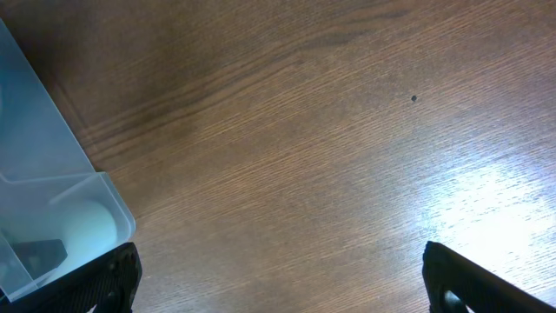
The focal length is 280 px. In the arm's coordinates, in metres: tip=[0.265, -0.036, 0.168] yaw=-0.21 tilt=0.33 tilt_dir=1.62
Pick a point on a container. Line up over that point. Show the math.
Container: at (66, 218)
Where the gripper would land: (292, 172)
Gap right in the image ≈ -0.243 m
Gap up in the image ≈ -0.056 m
Image right, in the arm's axes = (cos(yaw), sin(yaw)) = (cos(-0.21), sin(-0.21)) = (0.978, -0.208)
Image up, in the arm's axes = (-sin(yaw), cos(yaw)) = (0.208, 0.978)
Move = gap right × image right + gap up × image up = -0.243 × (0.978, -0.208) + (-0.056) × (0.208, 0.978) = (-0.249, -0.004) m
Goal = tip + move = (0.265, -0.036) + (-0.249, -0.004) = (0.016, -0.040) m
Distance to move = √((-0.249)² + (-0.004)²) = 0.249 m
Already lined up (within 0.02 m)? 0.249 ≥ 0.02, so no
